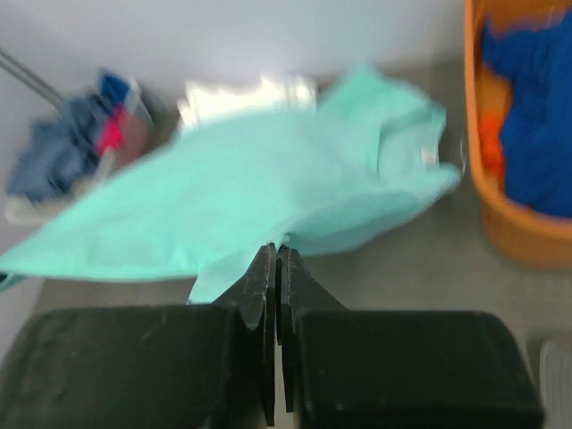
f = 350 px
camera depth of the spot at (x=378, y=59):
63.0 centimetres
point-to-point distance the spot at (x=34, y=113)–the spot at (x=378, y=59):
79.4 centimetres
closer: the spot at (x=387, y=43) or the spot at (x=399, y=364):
The spot at (x=399, y=364)
